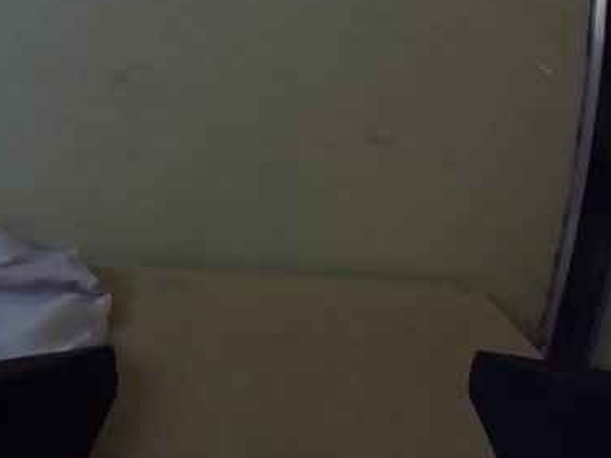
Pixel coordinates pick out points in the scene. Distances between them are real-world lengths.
Point column 285, row 356 and point column 221, row 175 sit about 21.8 cm from each other.
Point column 73, row 450 and point column 506, row 126 sit about 55.8 cm from each other.
Point column 447, row 4 and point column 165, row 411 sit about 45.0 cm from each other.
The depth of point column 285, row 356 is 40.6 cm.
Judging by eye, point column 447, row 4 is 52.3 cm from the camera.
The scene depth at point column 165, row 411 is 32.4 cm.
Relative to the camera, point column 73, row 450 sits at a depth of 8.5 cm.
Point column 506, row 126 is at a depth of 56.2 cm.
